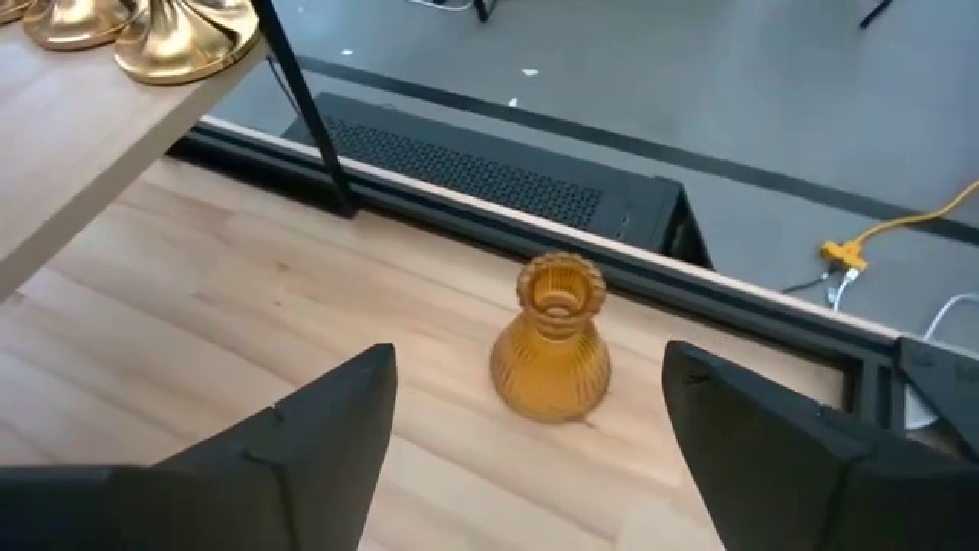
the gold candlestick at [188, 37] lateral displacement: Left: 144mm.
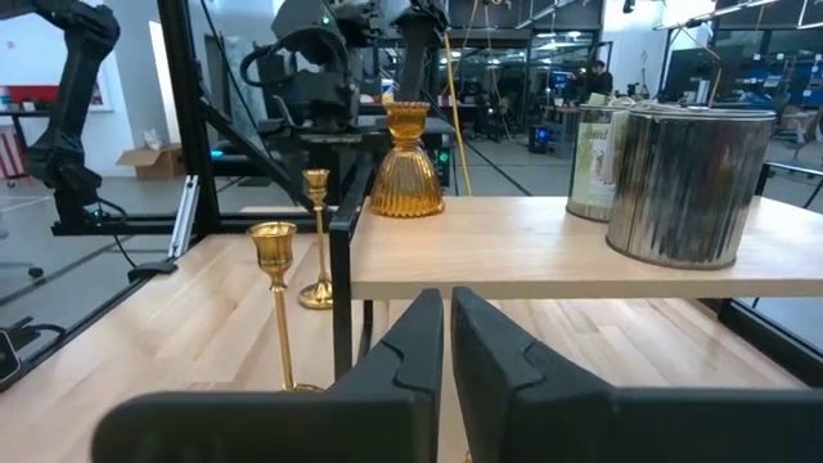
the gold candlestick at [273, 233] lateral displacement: Left: 101mm.
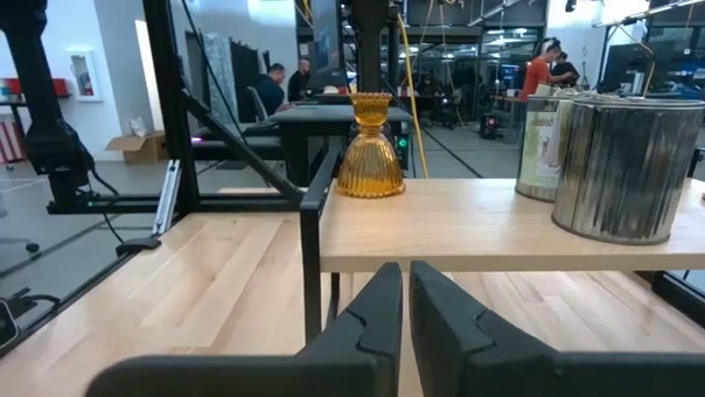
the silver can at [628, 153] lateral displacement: Right: 153mm.
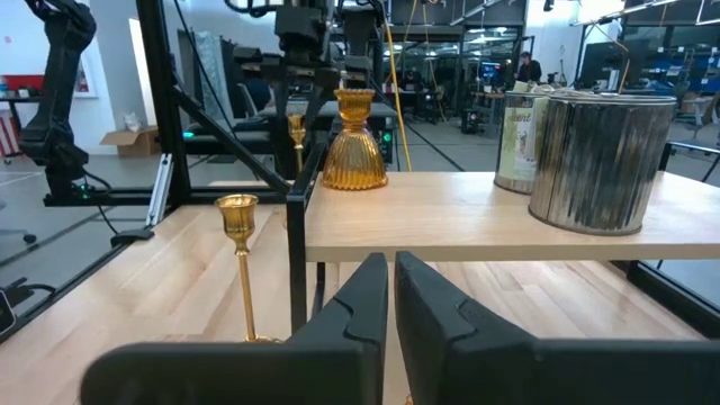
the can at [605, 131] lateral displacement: Right: 151mm.
